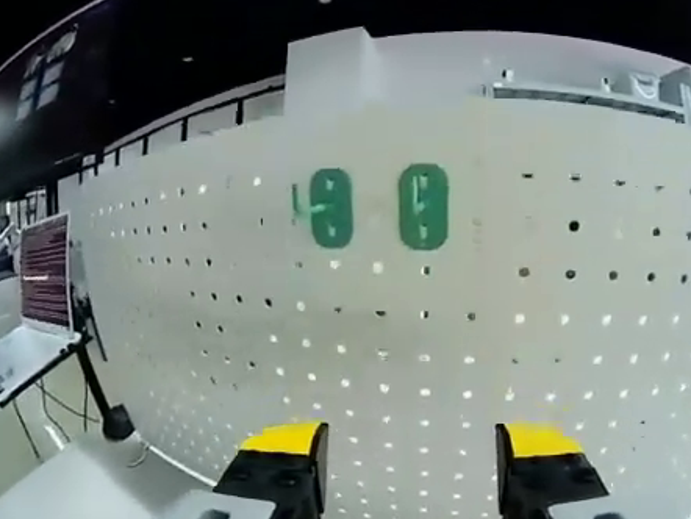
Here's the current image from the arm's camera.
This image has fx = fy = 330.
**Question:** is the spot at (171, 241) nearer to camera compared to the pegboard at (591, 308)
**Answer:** No

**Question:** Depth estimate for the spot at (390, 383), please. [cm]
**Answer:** Roughly 19.0 centimetres

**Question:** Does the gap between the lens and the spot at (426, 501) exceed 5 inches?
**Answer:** Yes

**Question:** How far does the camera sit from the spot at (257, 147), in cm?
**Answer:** Roughly 19.2 centimetres

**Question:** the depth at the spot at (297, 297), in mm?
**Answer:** Roughly 201 millimetres

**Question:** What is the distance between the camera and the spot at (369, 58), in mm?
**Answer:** Roughly 2427 millimetres

